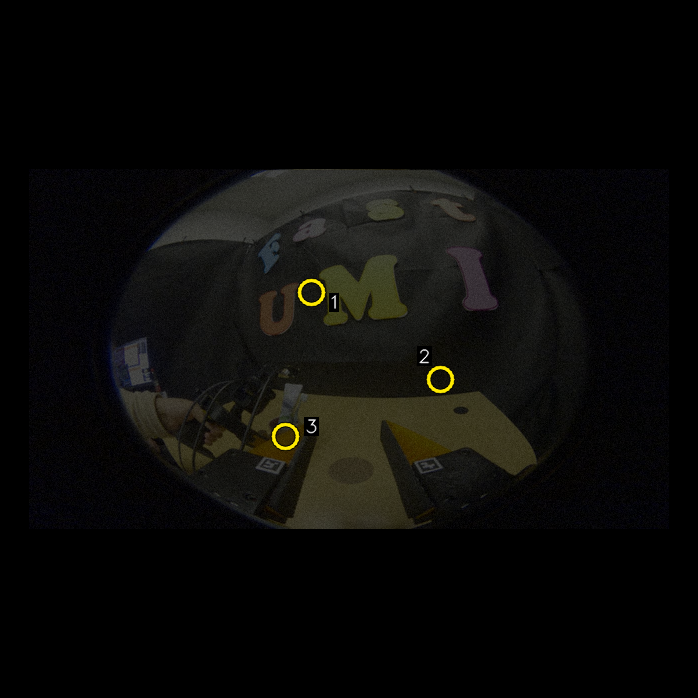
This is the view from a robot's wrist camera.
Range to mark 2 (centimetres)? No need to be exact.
53 cm
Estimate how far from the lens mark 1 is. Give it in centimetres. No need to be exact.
68 cm
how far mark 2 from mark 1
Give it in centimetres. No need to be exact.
69 cm
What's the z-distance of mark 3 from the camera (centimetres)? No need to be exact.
11 cm
